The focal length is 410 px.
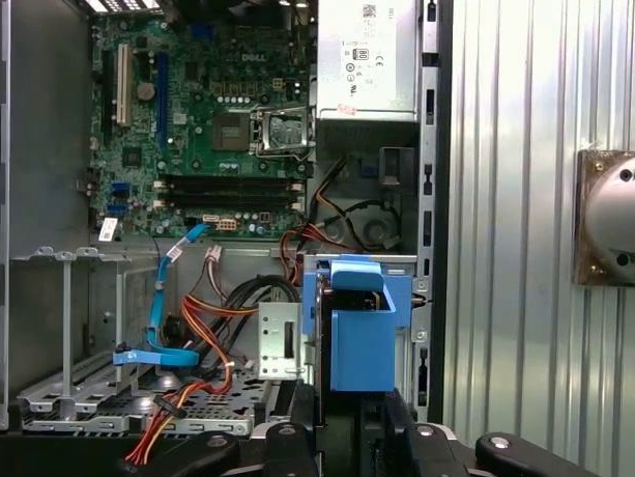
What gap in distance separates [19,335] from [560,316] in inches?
21.77

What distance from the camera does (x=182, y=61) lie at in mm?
457

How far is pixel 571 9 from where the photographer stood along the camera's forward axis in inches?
18.95

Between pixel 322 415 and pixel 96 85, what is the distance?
46.7cm

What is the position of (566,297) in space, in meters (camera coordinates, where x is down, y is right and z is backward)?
(0.070, 0.295, -0.479)

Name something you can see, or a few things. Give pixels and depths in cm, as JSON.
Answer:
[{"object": "disk", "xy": [363, 334], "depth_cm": 12.6}, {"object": "case wall", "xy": [428, 199], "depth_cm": 30.9}]

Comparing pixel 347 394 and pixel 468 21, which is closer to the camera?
pixel 347 394

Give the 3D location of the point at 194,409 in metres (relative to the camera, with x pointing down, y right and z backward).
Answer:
(0.142, -0.102, -0.337)

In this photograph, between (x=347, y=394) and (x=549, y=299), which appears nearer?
(x=347, y=394)

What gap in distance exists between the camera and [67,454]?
302mm

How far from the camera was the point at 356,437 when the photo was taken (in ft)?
0.425

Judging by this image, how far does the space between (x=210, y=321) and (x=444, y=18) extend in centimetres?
33.5

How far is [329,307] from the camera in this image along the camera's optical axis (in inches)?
5.17

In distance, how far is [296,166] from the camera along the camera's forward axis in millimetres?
457

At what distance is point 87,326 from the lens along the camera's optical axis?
462 millimetres

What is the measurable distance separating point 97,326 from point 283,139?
300 millimetres

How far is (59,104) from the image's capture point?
0.407 metres

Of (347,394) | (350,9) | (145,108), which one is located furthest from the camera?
(145,108)
